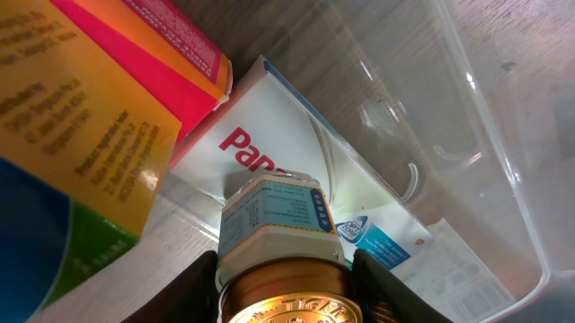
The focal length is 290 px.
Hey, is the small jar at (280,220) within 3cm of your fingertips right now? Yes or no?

yes

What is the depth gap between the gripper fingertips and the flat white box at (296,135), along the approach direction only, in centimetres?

2.9cm

